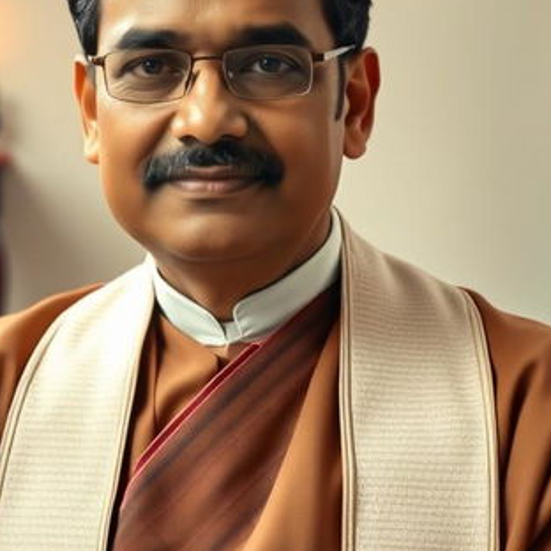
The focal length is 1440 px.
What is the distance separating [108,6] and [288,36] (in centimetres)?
20

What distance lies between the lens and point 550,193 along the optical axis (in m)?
4.46

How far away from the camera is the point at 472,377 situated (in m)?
1.54

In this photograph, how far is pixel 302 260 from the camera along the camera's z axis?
161 centimetres

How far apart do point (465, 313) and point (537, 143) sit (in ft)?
9.61

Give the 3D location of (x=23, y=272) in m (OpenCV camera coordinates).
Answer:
(-0.76, -0.01, 4.35)

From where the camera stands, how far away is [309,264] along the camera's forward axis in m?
1.60

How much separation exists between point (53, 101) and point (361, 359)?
9.54 feet

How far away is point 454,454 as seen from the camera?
58.5 inches

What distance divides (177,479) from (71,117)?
2.93m

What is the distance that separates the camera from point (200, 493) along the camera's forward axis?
1.48m

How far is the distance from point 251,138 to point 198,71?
0.29 feet

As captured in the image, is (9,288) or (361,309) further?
(9,288)

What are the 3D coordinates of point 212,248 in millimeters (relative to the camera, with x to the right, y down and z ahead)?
(-64, -28, 1470)

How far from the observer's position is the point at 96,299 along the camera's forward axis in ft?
5.68

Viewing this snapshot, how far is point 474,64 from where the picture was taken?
4.41 metres

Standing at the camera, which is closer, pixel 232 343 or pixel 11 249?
pixel 232 343

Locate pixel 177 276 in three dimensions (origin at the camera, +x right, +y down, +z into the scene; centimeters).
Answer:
(-11, 0, 160)

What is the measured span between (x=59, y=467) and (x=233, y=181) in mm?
374

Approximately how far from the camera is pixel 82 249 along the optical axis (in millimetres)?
4350
